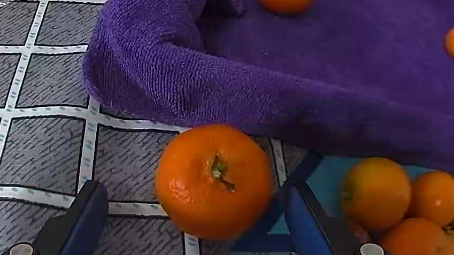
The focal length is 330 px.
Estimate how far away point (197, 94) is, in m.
0.130
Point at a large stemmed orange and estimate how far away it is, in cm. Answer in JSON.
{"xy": [213, 183], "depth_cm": 10.0}
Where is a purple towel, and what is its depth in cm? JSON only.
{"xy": [336, 62], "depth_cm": 18.6}
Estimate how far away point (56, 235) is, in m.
0.078
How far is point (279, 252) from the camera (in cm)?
11.8
